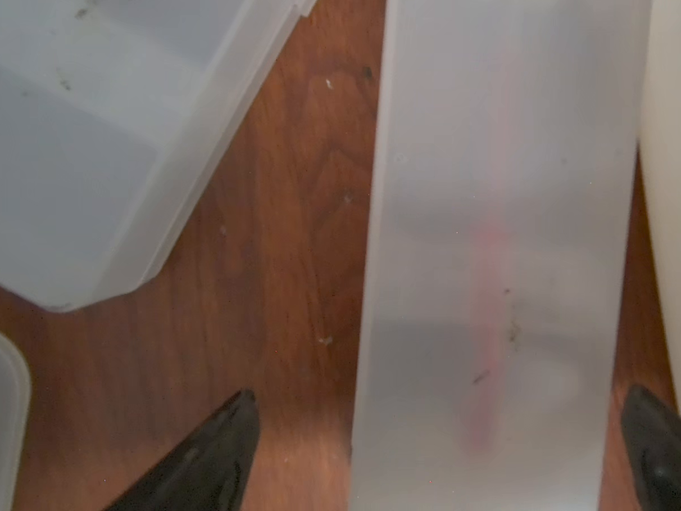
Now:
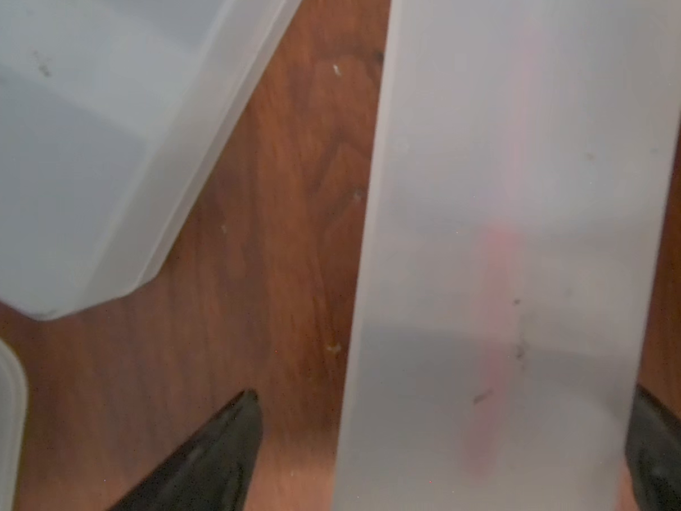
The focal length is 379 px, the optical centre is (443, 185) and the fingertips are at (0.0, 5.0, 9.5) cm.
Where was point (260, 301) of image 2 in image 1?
[257, 297]
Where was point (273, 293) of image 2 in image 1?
[269, 290]
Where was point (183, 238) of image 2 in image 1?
[184, 238]
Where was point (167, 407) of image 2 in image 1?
[166, 399]
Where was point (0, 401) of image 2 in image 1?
[7, 396]
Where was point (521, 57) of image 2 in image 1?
[495, 75]
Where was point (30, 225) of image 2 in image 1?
[47, 225]
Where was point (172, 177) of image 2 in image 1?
[178, 181]
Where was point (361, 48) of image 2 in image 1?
[351, 64]
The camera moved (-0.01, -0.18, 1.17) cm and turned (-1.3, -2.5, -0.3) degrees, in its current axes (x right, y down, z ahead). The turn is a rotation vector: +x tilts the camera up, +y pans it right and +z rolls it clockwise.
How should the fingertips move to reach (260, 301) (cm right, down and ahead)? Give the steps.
Same point in image 1: (257, 297)
Lens distortion: small
Without the rotation = (257, 297) rotated by (1.3, 2.5, 0.3) degrees = (278, 285)
Disparity in x = 278 - 260 = 18 px
Pixels from centre = 278 - 443 = -165 px
Depth = (focal length × move right - pixels from centre × move ahead) / disparity = (379 × (-0.01) - (-165) × 1.17) / 18 = (-3.79 - (-193.05)) / 18 = 189.26 / 18 = 10.5 cm
Right of the camera ≈ -5.1 cm
Down from the camera ≈ 3.0 cm
Offset = (right, down, depth) - fingertips = (-5.1, 3.0, 10.5) - (0.0, 5.0, 9.5) = (-5.1, -2.0, 1.0) cm
Between the fingers? no
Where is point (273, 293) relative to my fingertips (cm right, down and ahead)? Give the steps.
Same point in image 1: (269, 290)
Lens distortion: small
Without the rotation = (269, 290) rotated by (1.3, 2.5, 0.3) degrees = (289, 278)
Disparity in x = 289 - 273 = 16 px
Pixels from centre = 289 - 443 = -154 px
Depth = (focal length × move right - pixels from centre × move ahead) / disparity = (379 × (-0.01) - (-154) × 1.17) / 16 = (-3.79 - (-180.18)) / 16 = 176.39 / 16 = 11.0 cm
Right of the camera ≈ -4.9 cm
Down from the camera ≈ 2.9 cm
Offset = (right, down, depth) - fingertips = (-4.9, 2.9, 11.0) - (0.0, 5.0, 9.5) = (-4.9, -2.1, 1.5) cm
Between the fingers? no
